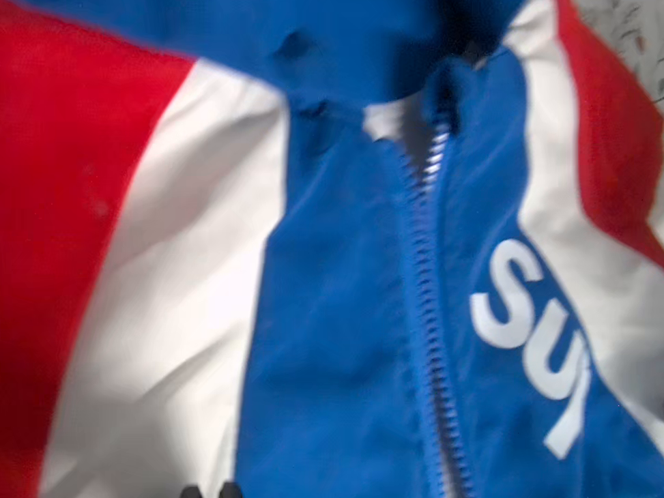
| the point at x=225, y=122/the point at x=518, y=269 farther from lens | the point at x=518, y=269 |
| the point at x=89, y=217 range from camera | 8.7 centimeters |
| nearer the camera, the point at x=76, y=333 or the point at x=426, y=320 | the point at x=76, y=333 |
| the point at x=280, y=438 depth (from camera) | 12.0 centimeters |
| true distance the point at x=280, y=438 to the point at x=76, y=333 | 6.0 centimeters |
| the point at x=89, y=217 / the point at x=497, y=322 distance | 15.2 centimeters |
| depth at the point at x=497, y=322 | 19.0 centimeters |
